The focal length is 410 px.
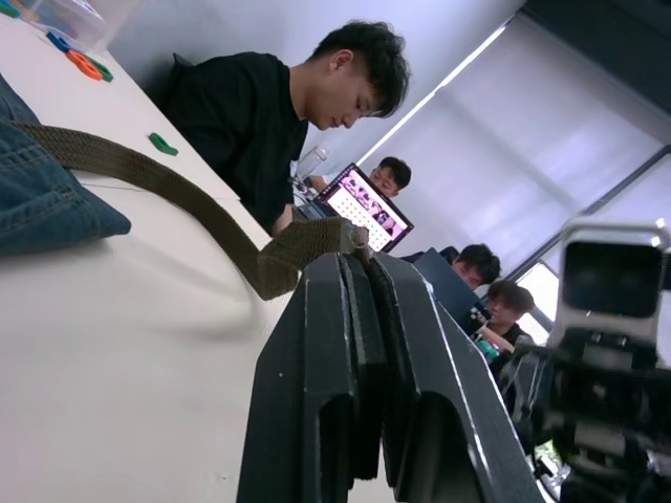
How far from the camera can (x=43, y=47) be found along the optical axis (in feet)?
1.638

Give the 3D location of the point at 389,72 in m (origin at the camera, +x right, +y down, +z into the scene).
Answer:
(0.131, -0.408, 0.939)

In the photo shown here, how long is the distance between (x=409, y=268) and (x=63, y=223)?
21.2cm

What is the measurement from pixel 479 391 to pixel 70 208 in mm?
236

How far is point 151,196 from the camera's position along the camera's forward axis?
367 mm

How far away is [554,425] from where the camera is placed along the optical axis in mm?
203

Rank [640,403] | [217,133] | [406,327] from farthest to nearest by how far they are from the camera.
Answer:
1. [217,133]
2. [640,403]
3. [406,327]

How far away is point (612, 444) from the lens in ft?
0.643

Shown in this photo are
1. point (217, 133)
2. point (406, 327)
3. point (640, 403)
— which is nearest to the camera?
point (406, 327)

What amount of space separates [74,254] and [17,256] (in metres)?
0.042

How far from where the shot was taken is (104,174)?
0.331 metres

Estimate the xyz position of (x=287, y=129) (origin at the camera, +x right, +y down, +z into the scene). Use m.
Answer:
(-0.104, -0.282, 0.957)

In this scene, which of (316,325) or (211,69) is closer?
(316,325)

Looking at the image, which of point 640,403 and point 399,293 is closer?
point 399,293

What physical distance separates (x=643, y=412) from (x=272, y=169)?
85.0cm

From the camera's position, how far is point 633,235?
0.654 ft

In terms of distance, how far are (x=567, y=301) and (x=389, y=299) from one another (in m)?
0.189

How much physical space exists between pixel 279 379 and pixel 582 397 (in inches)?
7.90

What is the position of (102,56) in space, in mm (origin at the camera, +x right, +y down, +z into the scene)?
(-354, -300, 628)

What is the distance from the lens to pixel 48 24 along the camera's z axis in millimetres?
533

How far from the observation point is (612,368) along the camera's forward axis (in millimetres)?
201

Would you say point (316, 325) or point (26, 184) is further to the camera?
point (26, 184)

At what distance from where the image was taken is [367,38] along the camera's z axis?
0.932 m
